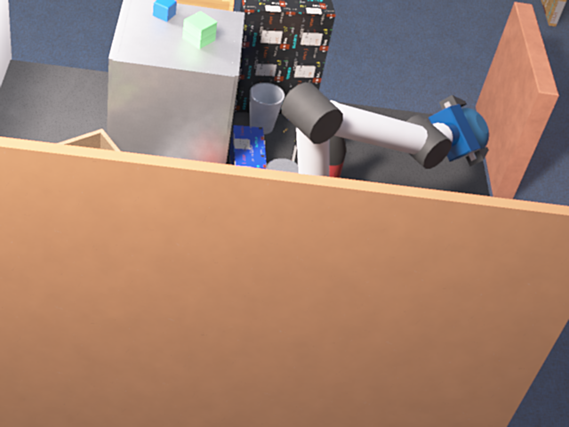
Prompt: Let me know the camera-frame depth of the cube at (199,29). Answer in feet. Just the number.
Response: 5.9

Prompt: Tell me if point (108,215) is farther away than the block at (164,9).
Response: No.

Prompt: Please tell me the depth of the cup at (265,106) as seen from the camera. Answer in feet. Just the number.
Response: 6.9

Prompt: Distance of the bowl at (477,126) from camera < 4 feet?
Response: No.

